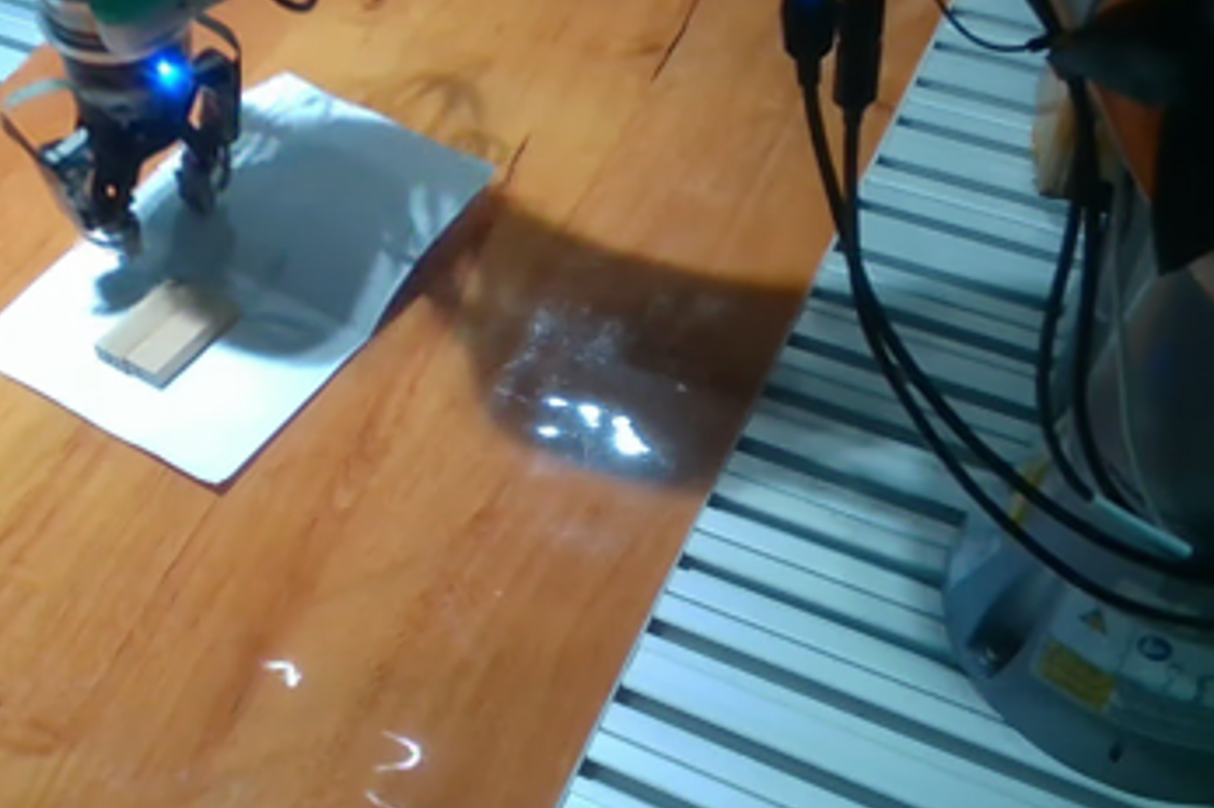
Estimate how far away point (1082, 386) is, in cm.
70.9
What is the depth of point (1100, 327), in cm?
71.3
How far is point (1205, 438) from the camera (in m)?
0.663
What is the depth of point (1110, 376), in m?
0.696
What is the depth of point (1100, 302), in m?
0.723
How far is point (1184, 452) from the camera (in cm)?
66.6
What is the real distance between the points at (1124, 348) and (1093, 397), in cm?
2.5
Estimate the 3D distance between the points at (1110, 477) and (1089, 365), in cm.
5.2
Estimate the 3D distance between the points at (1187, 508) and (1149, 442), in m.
0.031
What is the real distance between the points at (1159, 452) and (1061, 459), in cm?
5.2
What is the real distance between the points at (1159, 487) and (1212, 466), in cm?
2.2
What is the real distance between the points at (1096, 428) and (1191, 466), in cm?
4.4
